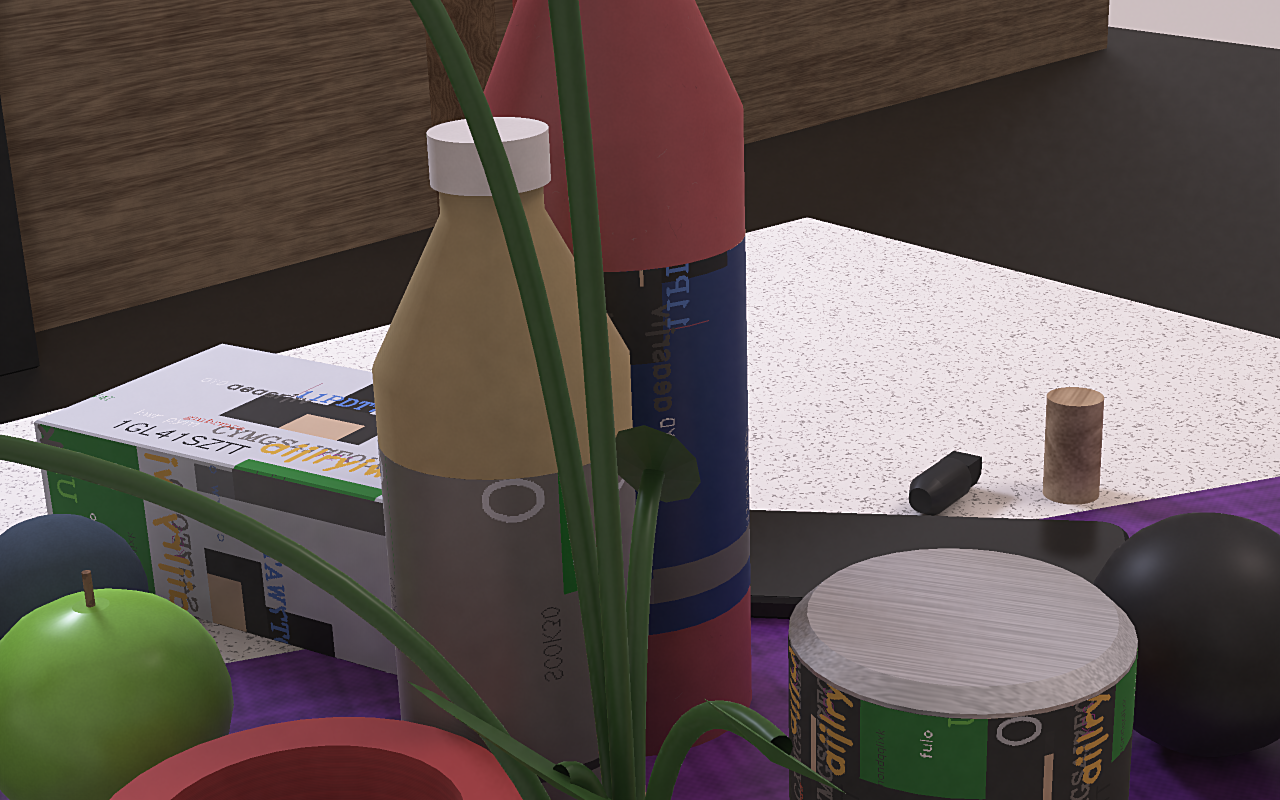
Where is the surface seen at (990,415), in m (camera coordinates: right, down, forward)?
(0.150, 0.007, 0.837)

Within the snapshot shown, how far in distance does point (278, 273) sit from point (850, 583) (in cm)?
331.5

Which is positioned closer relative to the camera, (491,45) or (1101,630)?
(1101,630)

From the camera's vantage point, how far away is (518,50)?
0.528 meters

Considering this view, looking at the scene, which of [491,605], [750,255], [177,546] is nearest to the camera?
[491,605]

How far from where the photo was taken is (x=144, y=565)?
0.681m

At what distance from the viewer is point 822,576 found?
26.47 inches

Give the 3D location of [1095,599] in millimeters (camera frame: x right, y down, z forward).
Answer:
(99, 43, 422)

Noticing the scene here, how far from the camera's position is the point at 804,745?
41.5 centimetres

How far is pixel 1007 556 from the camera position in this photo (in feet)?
1.456

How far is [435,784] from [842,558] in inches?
9.35

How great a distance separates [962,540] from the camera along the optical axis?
696mm

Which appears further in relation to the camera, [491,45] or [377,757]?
[491,45]

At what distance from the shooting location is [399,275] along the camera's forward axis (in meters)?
3.617

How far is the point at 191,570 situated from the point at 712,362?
8.78 inches

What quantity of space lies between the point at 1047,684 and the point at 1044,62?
5.162 metres

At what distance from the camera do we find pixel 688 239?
531 mm
